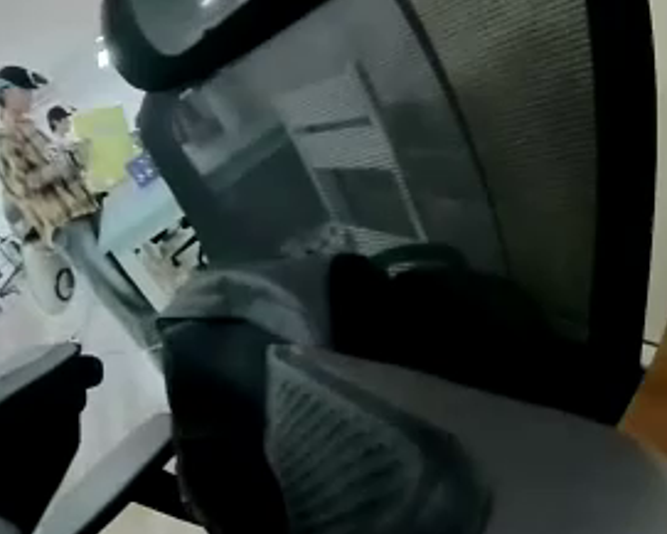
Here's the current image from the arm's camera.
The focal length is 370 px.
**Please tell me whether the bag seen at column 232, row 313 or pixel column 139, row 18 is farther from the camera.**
Pixel column 139, row 18.

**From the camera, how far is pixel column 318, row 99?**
About 13.1 in.

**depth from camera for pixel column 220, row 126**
About 15.5 in.

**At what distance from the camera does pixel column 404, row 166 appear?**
About 13.2 in.

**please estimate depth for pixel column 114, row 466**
About 16.8 in.

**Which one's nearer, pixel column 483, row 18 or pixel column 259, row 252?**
Pixel column 483, row 18.

